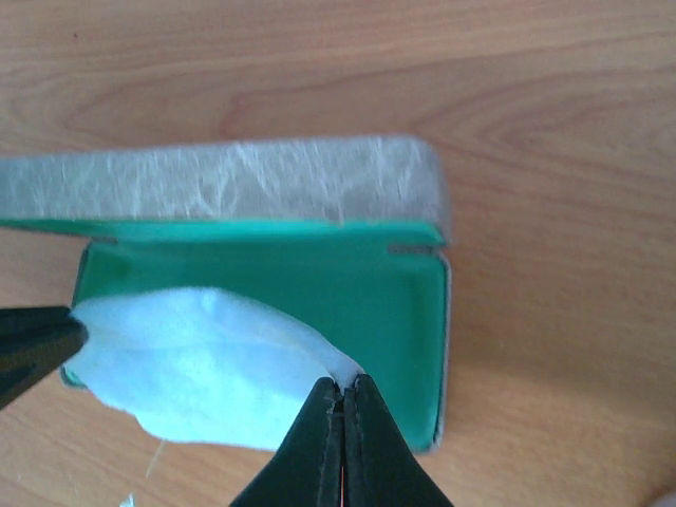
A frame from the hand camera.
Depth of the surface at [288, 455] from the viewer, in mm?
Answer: 60 millimetres.
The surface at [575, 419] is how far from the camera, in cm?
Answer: 13.0 centimetres.
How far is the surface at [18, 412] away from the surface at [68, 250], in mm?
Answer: 83 millimetres.
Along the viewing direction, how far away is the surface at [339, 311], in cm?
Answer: 15.4 centimetres.
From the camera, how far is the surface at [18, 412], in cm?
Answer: 20.2 centimetres.
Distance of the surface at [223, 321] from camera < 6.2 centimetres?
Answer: No.
